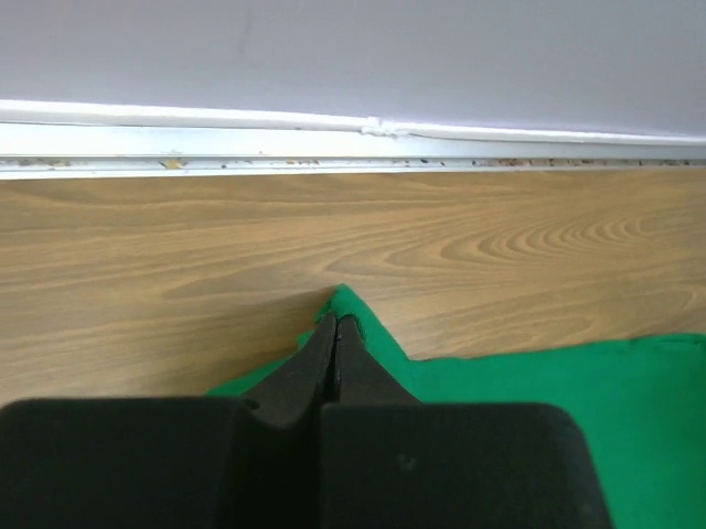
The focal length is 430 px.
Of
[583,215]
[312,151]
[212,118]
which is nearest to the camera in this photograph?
[212,118]

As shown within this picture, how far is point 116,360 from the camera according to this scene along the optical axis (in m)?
0.23

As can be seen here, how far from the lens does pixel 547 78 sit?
1.062ft

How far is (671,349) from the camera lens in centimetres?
39.4

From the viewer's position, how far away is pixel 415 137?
0.35 m

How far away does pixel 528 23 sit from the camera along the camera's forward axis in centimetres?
25.8

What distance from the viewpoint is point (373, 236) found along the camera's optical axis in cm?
30.1

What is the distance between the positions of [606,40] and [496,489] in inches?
13.75

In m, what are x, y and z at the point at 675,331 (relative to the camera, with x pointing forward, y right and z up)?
(0.411, 0.308, -0.058)

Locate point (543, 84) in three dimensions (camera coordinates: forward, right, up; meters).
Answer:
(0.329, 0.144, 0.144)

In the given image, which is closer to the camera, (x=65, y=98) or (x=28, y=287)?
(x=28, y=287)

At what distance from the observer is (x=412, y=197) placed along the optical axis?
1.052 feet

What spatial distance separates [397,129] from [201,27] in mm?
170

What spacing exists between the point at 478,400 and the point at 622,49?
0.886 ft

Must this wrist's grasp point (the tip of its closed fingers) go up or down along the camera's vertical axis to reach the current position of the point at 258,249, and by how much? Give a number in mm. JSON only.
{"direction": "up", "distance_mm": 29}

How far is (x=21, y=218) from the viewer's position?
0.22m

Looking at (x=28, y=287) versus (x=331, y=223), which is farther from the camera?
(x=331, y=223)

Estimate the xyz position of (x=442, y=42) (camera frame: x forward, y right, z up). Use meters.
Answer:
(0.260, 0.053, 0.139)

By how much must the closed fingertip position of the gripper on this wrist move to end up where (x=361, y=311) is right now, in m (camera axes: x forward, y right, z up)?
(0.129, 0.009, -0.010)

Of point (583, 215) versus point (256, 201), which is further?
point (583, 215)

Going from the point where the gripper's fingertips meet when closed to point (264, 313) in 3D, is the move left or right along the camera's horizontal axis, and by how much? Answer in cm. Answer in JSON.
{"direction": "left", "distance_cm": 5.0}

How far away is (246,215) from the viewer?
26.9cm

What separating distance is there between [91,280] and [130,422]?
23.1 centimetres

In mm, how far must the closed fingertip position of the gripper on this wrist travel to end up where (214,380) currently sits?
127

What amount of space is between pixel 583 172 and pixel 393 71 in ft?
0.76

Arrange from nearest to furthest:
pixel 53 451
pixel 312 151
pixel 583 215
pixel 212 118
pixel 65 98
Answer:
pixel 53 451, pixel 65 98, pixel 212 118, pixel 312 151, pixel 583 215

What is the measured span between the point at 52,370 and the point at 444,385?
230mm
